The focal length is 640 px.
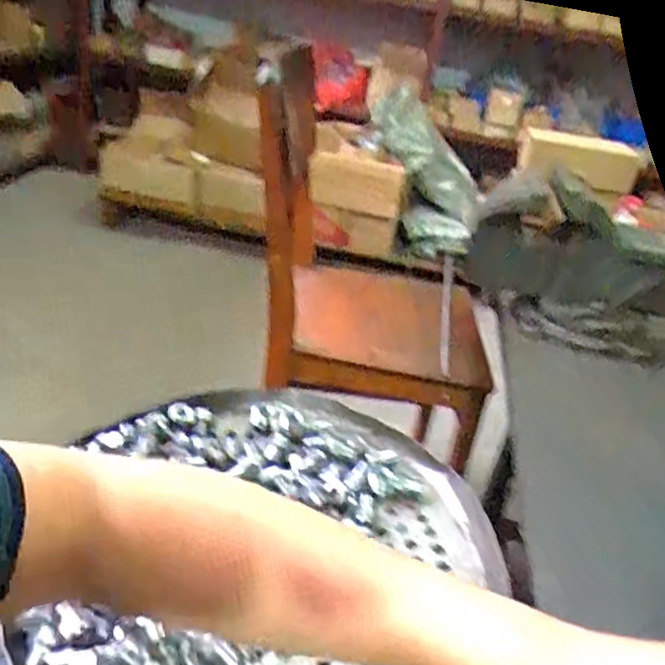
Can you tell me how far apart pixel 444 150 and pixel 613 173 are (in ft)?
4.333

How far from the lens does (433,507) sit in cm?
59.5

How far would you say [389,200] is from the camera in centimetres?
234.8

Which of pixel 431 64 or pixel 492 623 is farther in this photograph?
pixel 431 64

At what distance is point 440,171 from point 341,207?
0.376 metres

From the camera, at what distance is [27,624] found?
423 mm

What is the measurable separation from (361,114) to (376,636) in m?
2.536

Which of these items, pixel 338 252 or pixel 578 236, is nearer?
pixel 578 236

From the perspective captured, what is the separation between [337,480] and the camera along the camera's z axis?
61.0 cm

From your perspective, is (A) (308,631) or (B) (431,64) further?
(B) (431,64)

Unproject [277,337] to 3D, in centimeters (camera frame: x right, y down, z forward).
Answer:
(-8.2, 0.7, 95.3)

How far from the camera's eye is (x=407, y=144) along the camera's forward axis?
2223mm

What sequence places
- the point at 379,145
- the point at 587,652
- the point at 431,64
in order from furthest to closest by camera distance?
the point at 431,64, the point at 379,145, the point at 587,652

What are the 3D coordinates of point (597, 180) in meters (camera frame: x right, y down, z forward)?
(0.402, -0.231, 0.969)

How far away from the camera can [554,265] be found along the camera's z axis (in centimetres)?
91.5

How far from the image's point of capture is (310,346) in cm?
99.8

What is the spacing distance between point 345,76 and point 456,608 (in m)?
2.342

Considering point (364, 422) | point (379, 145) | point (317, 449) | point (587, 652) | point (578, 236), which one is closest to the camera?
point (587, 652)

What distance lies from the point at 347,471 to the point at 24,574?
0.397 meters

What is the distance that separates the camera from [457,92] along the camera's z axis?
261.1 centimetres

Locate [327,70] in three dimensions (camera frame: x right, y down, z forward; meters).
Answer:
(-0.019, -0.917, 2.238)

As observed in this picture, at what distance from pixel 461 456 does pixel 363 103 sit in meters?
1.867

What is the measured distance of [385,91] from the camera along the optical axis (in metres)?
2.468
